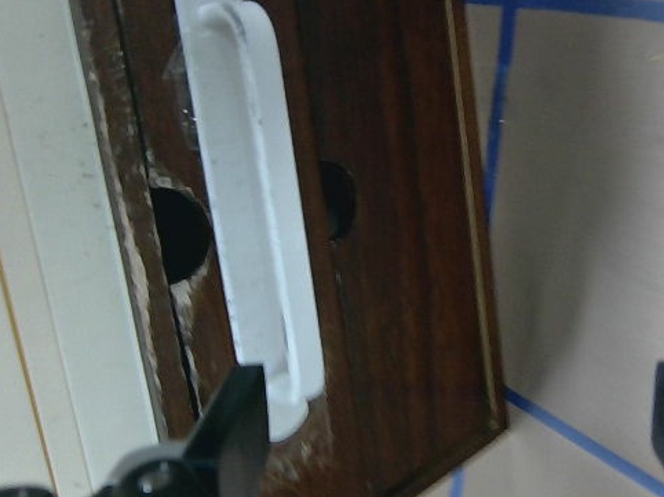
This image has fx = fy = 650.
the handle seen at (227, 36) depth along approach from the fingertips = 4.4 inches
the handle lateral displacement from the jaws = left by 3.4 inches
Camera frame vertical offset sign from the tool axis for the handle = up
